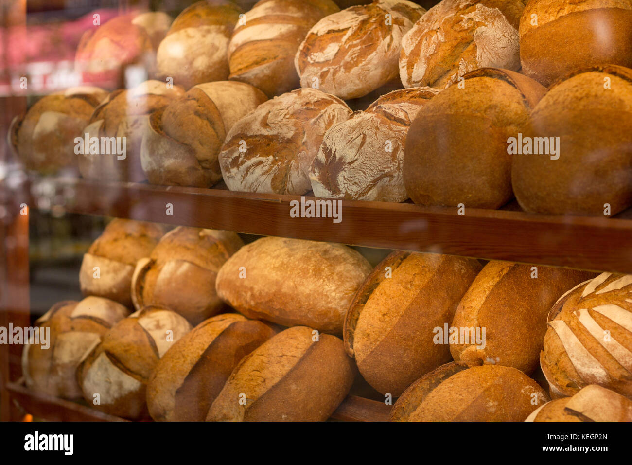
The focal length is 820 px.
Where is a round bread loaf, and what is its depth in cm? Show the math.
Pixel: (470, 395)
Edges: (395, 402), (543, 391)
Apparent size = sqrt((543 - 395)^2 + (402 - 391)^2) = 148 px
Real size: about 25.0 cm
Distance from the camera = focal length * real size / apparent size = 820 * 25.0 / 148 = 138.5 cm
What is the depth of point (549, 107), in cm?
124.9
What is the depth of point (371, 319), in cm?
152.7
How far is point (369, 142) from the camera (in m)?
1.465
